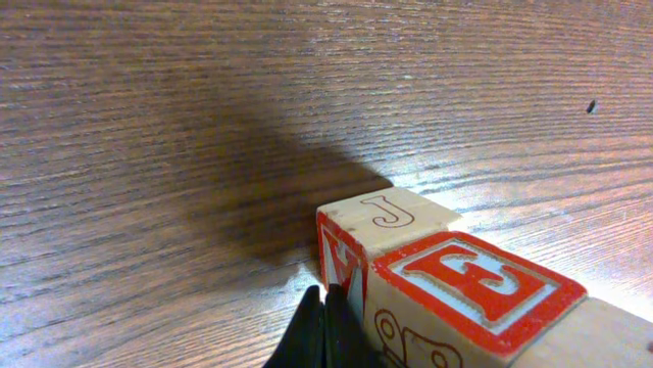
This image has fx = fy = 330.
Is the camera more than 200 millimeters away from point (287, 111)?
(1) No
(2) Yes
1
Is the camera more than 160 millimeters away from point (348, 233)?
(1) Yes
(2) No
2
Is the camera more than 53 millimeters away from point (221, 271)?
(1) No
(2) Yes
2
Is the camera more than 70 millimeters away from point (330, 29)?
(1) Yes
(2) No
1
Is the camera more than 70 millimeters away from point (406, 59)?
(1) No
(2) Yes
2
Is the camera more than 20 millimeters away from point (553, 347)?
(1) No
(2) Yes
2
Check whether the distance from the camera to point (422, 143) is below 200 millimeters.
(1) No
(2) Yes
2
